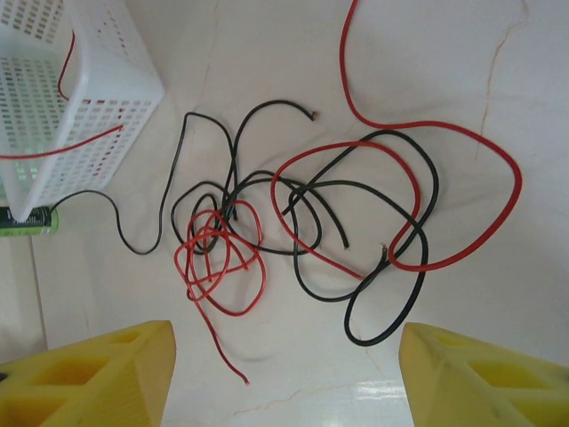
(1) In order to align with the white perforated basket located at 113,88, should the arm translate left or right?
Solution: left
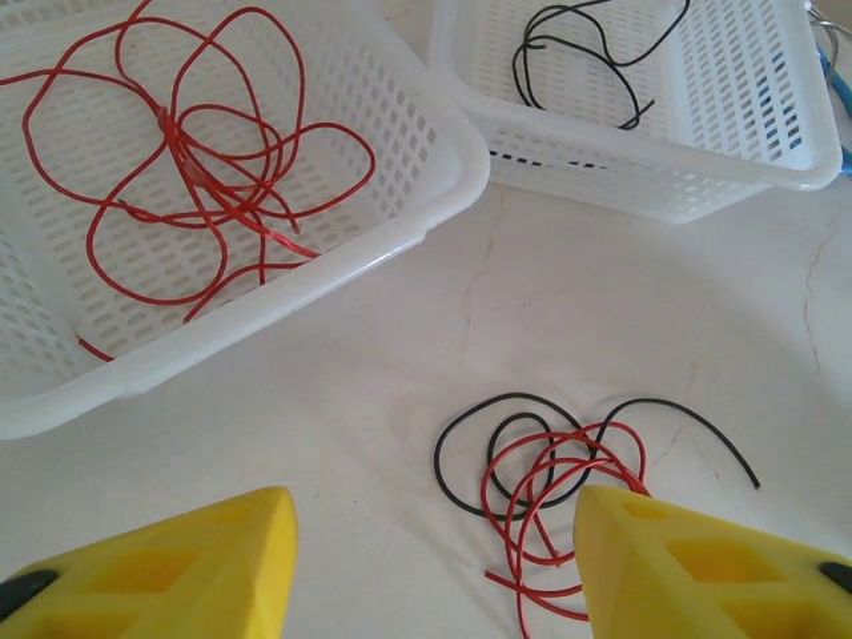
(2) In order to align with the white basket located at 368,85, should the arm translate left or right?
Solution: left
